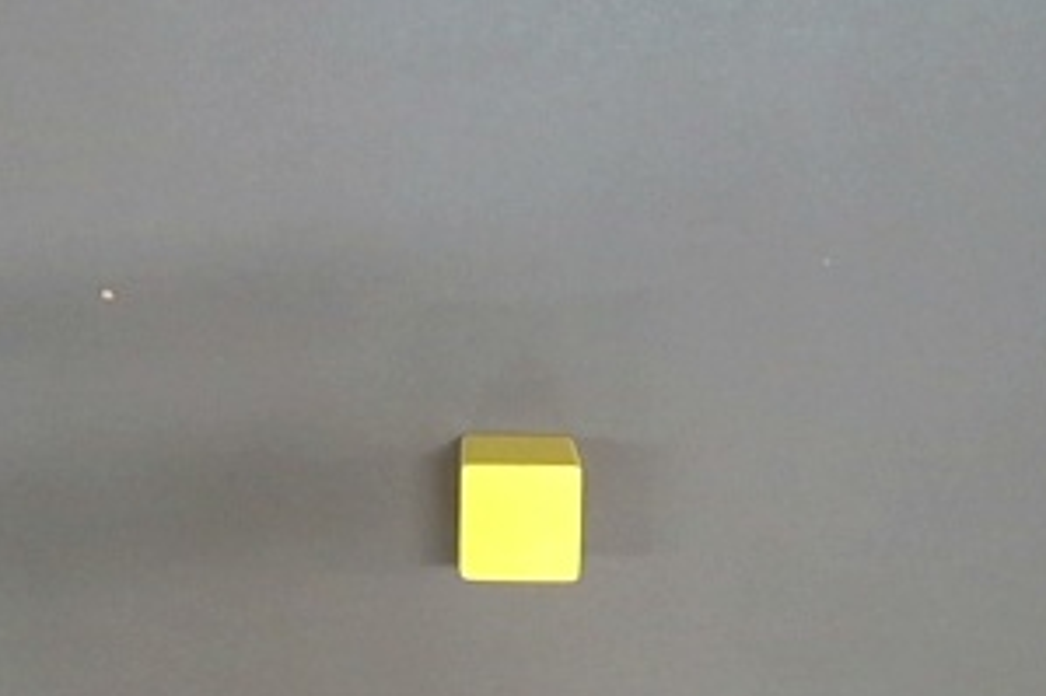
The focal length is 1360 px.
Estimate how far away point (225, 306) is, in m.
0.584
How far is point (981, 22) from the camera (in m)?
0.562
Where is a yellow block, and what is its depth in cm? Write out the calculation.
Position in the image: (519, 508)
Edge pixels: (519, 435), (519, 582)
Apparent size = 582 - 435 = 147 px
Actual size: about 6.0 cm
Depth = focal length * actual size / apparent size = 1360 * 6.0 / 147 = 55.5 cm
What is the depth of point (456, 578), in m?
0.598
